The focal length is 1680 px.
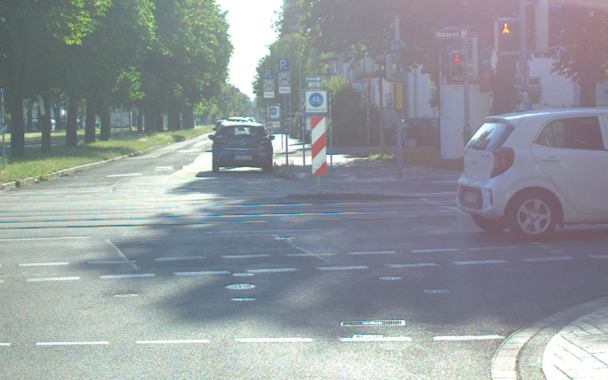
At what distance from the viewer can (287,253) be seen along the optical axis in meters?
17.9

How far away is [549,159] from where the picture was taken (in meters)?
18.9

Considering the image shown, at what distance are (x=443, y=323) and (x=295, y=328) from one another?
3.69 ft

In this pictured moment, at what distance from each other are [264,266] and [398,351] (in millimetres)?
5642

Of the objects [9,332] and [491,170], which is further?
[491,170]

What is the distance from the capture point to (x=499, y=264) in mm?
16624

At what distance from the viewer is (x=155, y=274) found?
16100mm

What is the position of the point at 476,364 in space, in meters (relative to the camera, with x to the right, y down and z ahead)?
(1.10, 1.11, 10.77)

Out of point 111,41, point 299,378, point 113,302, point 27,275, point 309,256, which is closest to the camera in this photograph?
point 299,378

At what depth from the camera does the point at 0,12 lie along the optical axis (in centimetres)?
4554

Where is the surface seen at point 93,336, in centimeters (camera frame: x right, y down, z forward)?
(-151, 104, 1213)

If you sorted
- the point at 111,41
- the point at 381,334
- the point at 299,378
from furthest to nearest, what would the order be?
the point at 111,41, the point at 381,334, the point at 299,378

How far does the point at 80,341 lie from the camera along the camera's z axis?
1175cm

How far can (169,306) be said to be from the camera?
541 inches

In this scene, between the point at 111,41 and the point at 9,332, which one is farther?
the point at 111,41

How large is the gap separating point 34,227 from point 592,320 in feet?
35.4

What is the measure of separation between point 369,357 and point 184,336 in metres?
1.59

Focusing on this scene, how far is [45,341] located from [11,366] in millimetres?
1201

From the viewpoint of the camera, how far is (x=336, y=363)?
35.2ft

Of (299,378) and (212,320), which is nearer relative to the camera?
(299,378)

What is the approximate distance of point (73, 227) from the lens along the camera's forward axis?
70.5ft

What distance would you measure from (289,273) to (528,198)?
388 cm

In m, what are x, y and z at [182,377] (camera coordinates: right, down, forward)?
(-0.72, 1.11, 10.03)
